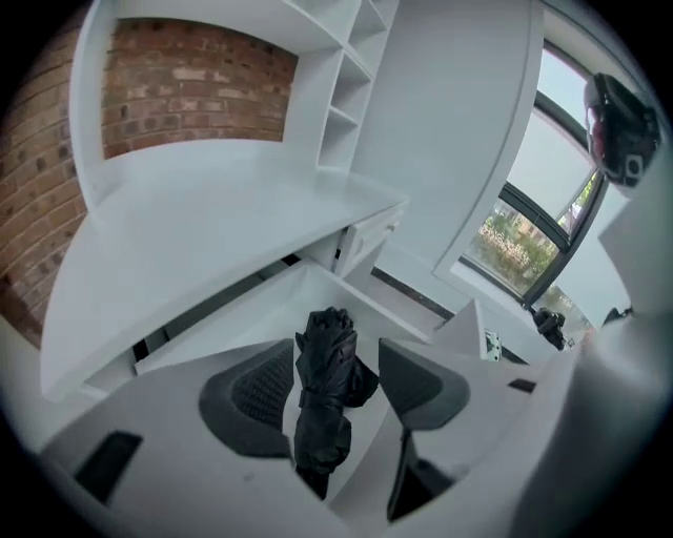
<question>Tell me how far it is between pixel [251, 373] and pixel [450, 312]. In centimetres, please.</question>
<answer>About 152.0 cm, straight-line.</answer>
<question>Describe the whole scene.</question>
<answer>A gripper with two dark padded fingers is positioned around a folded black umbrella, with an open white drawer beneath a white desk. Behind the desk are a brick wall and white shelves with cubbyholes. On the right, a dark-framed window looks out on plants.</answer>
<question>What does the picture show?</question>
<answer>A gripper's view of a folded black umbrella at an open white drawer under a desk, in a room with a brick wall and a window.</answer>
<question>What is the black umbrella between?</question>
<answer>The black umbrella is between the two gripper fingers.</answer>
